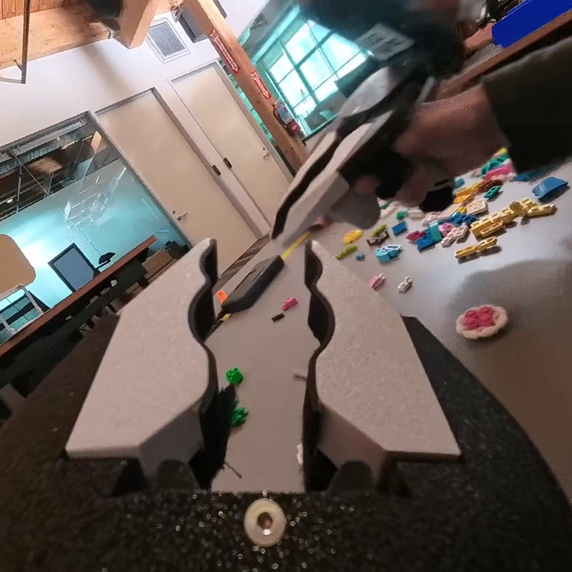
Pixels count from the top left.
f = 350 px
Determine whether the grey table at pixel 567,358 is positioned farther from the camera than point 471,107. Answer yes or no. No
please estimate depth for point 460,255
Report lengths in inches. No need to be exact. Somewhere near 12 inches.
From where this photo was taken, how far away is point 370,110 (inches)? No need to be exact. Depth: 10 inches.
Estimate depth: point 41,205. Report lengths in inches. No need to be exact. I'd say 134 inches.
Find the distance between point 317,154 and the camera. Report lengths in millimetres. Roughly 286 millimetres from the viewpoint.
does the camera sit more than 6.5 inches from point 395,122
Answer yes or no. Yes
